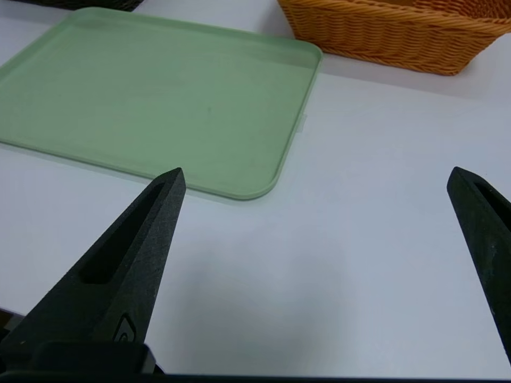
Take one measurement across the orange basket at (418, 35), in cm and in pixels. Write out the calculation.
Physical size ≈ 24.1 cm
Opposite edges: (296, 37), (497, 37)
Size in the image = 497 - 296 = 201 px
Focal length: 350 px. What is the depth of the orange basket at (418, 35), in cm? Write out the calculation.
Depth = focal length * physical size / size in the image = 350 * 24.1 / 201 = 42.0 cm
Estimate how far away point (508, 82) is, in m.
0.447
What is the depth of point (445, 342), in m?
0.256
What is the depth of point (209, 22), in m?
0.508
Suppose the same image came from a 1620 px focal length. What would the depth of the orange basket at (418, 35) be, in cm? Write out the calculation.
Depth = focal length * physical size / size in the image = 1620 * 24.1 / 201 = 194.2 cm
